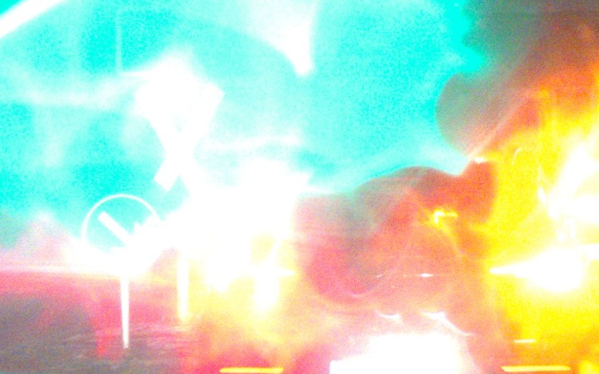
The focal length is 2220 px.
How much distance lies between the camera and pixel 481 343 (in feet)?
29.9

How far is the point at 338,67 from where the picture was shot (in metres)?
40.3

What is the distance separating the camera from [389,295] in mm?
9128

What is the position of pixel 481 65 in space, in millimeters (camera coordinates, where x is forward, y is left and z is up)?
(41231, -3382, 2243)

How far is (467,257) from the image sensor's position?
30.0ft

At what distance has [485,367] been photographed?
9114mm

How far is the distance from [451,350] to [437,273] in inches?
12.6

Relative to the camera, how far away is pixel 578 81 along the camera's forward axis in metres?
41.0

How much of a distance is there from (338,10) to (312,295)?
32.9 m

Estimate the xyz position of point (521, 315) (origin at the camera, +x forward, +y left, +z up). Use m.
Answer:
(9.13, -0.91, -0.52)

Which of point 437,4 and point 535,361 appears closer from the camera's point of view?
point 535,361

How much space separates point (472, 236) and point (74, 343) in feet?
27.4

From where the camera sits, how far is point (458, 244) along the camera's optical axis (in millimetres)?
9125

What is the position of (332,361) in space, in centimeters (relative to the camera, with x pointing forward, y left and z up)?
(916, -14, -72)

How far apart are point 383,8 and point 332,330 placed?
107 feet

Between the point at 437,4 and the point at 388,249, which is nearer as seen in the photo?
the point at 388,249

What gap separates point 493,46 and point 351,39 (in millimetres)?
2726

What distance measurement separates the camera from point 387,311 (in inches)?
360

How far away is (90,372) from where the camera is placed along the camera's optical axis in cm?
1594

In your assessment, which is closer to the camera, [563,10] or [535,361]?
[535,361]

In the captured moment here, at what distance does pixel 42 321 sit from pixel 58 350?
271 mm
